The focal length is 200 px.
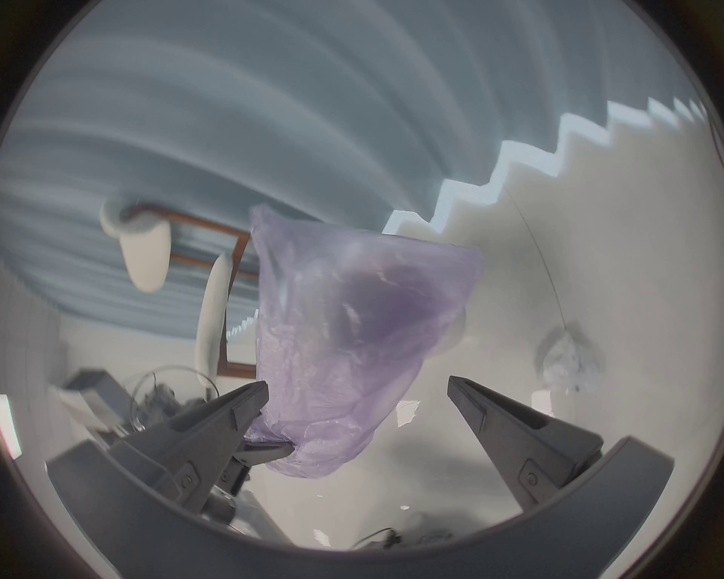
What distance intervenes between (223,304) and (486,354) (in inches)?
23.72

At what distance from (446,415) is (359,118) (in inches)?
24.82

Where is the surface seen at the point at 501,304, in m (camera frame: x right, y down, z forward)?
(0.292, 0.029, 0.350)

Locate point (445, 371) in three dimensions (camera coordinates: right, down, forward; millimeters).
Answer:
(198, 188, 414)

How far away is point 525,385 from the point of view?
0.939ft

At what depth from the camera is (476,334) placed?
1.242 feet

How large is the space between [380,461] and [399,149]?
81.0cm

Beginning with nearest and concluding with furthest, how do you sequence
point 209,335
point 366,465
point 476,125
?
point 476,125 → point 209,335 → point 366,465

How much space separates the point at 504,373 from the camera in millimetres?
322

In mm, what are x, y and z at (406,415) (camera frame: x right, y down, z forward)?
(121, 330, 456)

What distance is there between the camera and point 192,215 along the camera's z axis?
0.395 metres

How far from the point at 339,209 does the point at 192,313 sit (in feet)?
4.280

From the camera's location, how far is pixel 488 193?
39.4 centimetres

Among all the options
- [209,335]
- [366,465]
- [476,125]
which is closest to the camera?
[476,125]

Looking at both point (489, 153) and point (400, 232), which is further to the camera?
point (400, 232)

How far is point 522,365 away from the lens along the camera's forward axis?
300 mm

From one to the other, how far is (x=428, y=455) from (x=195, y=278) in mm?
1082

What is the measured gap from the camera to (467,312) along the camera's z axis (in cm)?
40.3

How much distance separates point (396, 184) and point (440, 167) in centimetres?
14.7

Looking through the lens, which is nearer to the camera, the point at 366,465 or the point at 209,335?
the point at 209,335

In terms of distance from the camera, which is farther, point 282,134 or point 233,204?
point 233,204

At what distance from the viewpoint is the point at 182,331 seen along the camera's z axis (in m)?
1.525

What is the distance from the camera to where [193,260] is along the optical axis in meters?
0.619
